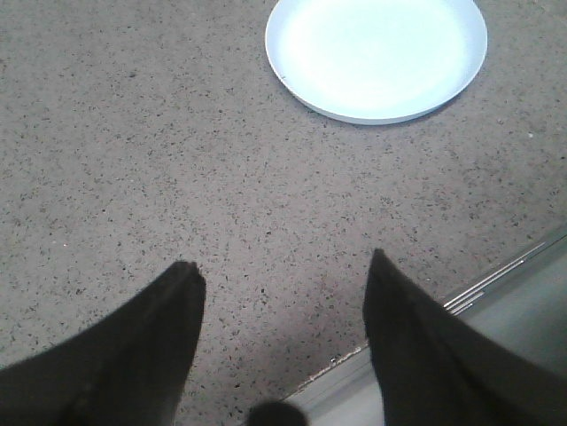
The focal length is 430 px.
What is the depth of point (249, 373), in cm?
26.8
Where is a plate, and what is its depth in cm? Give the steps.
Location: (363, 61)
Endpoints: (269, 62), (482, 62)
Apparent size = 482 - 269 = 213 px
Actual size ≈ 17.1 cm
Distance = focal length · actual size / apparent size = 430 · 17.1 / 213 = 34.5 cm
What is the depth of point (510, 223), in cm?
29.9
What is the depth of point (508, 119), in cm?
33.8
